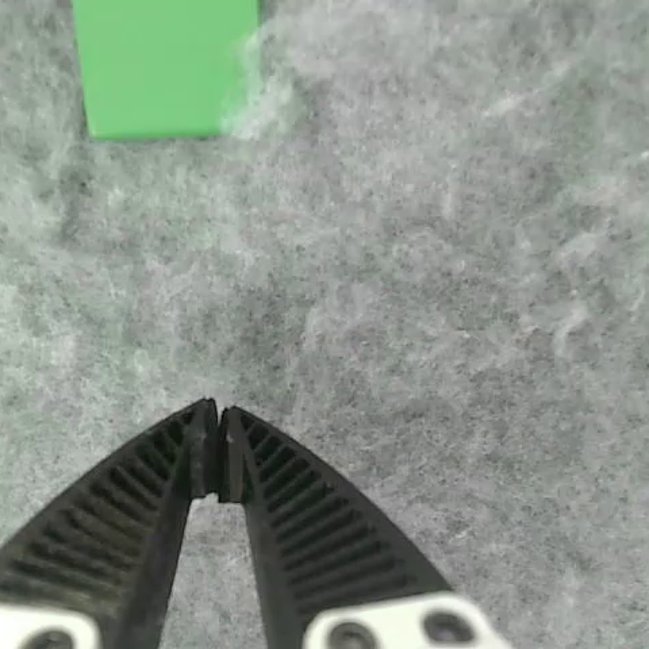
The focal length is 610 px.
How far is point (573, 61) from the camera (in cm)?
13.6
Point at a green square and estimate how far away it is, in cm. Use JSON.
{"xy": [169, 69], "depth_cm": 11.8}
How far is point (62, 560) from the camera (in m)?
0.08
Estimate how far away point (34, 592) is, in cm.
7.8
